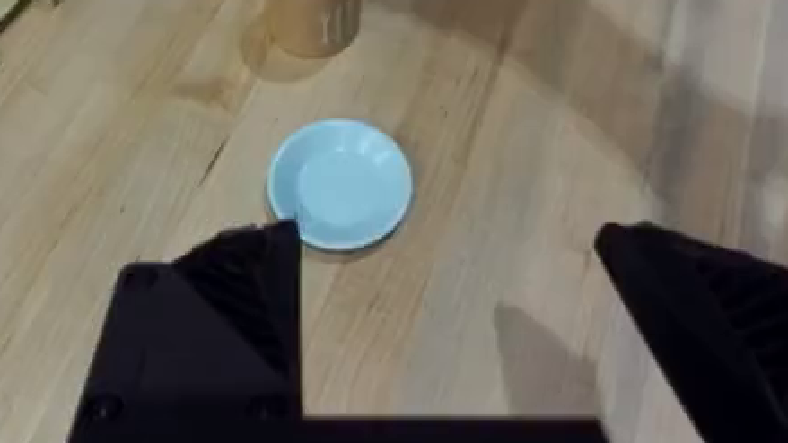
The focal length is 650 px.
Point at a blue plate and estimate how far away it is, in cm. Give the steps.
Pixel: (343, 183)
Opposite edges: (266, 184), (411, 184)
Span in pixels = 411 − 266 = 145 px
Physical span ≈ 7.9 cm
Distance from the camera = focal length × physical span / span in pixels = 650 × 7.9 / 145 = 35.4 cm
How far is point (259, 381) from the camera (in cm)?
11.4
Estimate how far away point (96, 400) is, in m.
0.113
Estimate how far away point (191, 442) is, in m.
0.104
